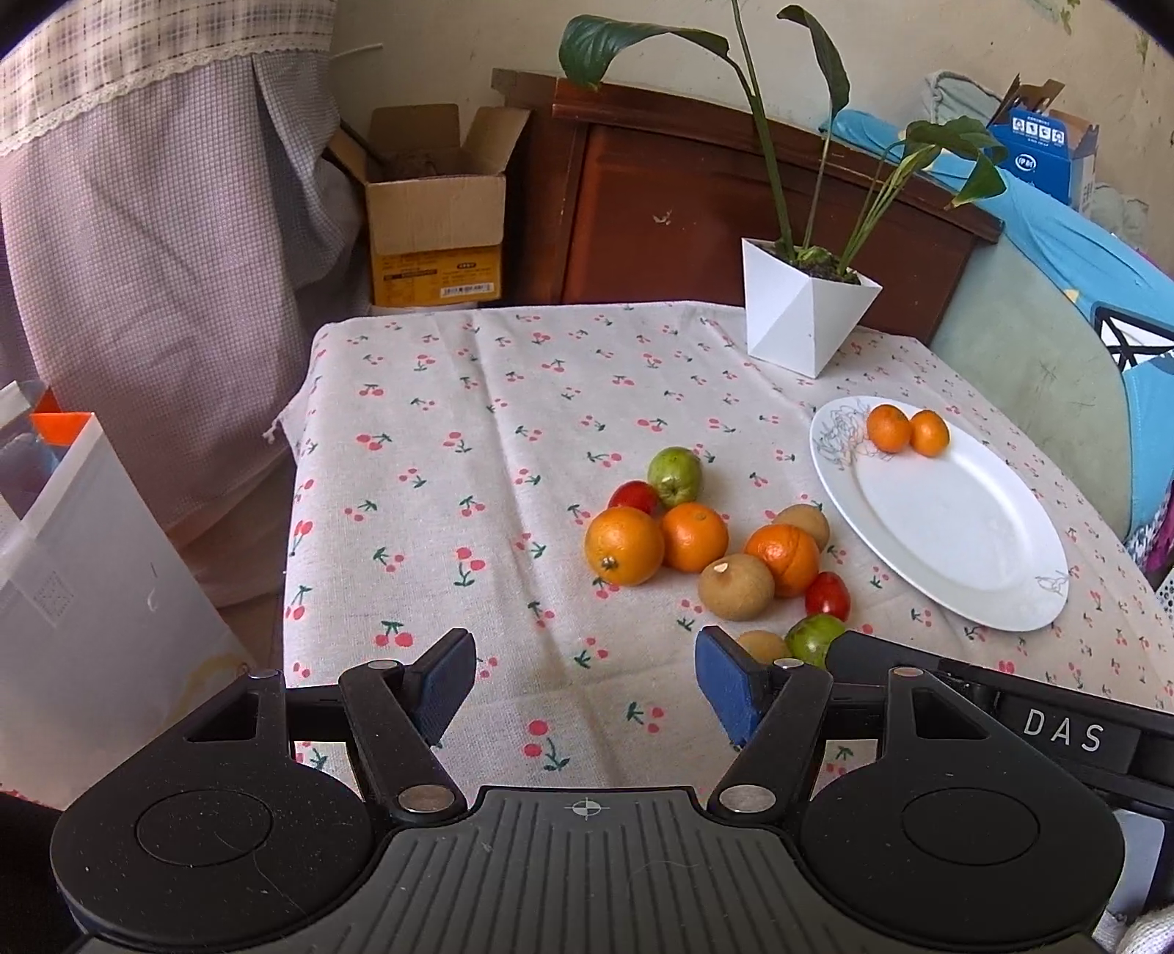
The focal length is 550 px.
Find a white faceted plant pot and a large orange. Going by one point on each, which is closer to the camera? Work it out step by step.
White faceted plant pot: pixel (800, 316), depth ~ 35.3 cm
Large orange: pixel (621, 544), depth ~ 20.4 cm
Compare the depths: 20.4 < 35.3
Closer: large orange
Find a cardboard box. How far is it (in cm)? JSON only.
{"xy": [434, 190], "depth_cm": 41.1}
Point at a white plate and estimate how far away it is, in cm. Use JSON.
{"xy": [952, 521], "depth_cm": 28.5}
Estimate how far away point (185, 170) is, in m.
0.25
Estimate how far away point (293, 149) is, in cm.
29.9
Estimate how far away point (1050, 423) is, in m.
0.41
